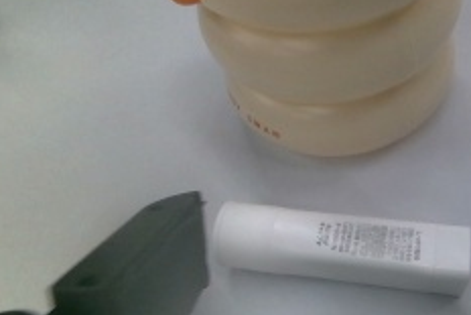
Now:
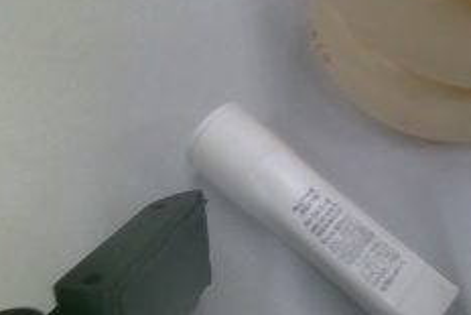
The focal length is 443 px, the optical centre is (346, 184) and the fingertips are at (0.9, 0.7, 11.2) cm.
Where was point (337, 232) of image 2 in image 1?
[359, 241]
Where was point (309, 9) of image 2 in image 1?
[242, 108]
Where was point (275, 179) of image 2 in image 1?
[291, 233]
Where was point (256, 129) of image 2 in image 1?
[256, 210]
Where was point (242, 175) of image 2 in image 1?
[266, 244]
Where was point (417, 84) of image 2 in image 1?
[348, 111]
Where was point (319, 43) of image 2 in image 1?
[265, 127]
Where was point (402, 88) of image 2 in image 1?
[340, 121]
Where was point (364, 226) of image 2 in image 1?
[375, 225]
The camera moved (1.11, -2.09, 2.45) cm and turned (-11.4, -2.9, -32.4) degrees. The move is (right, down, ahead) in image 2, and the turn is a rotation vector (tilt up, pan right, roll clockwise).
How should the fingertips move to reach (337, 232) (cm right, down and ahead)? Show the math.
In image 1: (359, 241)
Lens distortion: small
Corrected for the turn = (359, 241) rotated by (11.4, 2.9, 32.4) degrees = (372, 161)
Parallax in y = 161 - 232 = -71 px
Pixels from centre = 161 - 184 = -23 px
Depth = (focal length * move down - pixels from centre * move ahead) / parallax = (443 * (-2.09) - (-23) * 2.45) / (-71) = (-925.87 - (-56.35)) / (-71) = -869.52 / (-71) = 12.2 cm
Right of the camera = (x - centre x) * depth / focal length = (337 - 346) * 12.2 / 443 = -0.2 cm
Down from the camera = (y - centre y) * depth / focal length = (232 - 184) * 12.2 / 443 = 1.3 cm
Offset = (right, down, depth) - fingertips = (-0.2, 1.3, 12.2) - (0.9, 0.7, 11.2) = (-1.1, 0.6, 1.0) cm
Would the fingertips close on that exact spot? maybe
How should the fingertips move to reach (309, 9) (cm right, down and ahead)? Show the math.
In image 1: (242, 108)
Lens distortion: small
Corrected for the turn = (242, 108) rotated by (11.4, 2.9, 32.4) degrees = (343, -23)
Parallax in x = 343 - 309 = 34 px
Pixels from centre = 343 - 346 = -3 px
Depth = (focal length * move right - pixels from centre * move ahead) / parallax = (443 * 1.11 - (-3) * 2.45) / 34 = (491.73 - (-7.35)) / 34 = 499.08 / 34 = 14.7 cm
Right of the camera = (x - centre x) * depth / focal length = (309 - 346) * 14.7 / 443 = -1.2 cm
Down from the camera = (y - centre y) * depth / focal length = (9 - 184) * 14.7 / 443 = -5.8 cm
Offset = (right, down, depth) - fingertips = (-1.2, -5.8, 14.7) - (0.9, 0.7, 11.2) = (-2.1, -6.5, 3.5) cm
Would the fingertips close on that exact spot? no
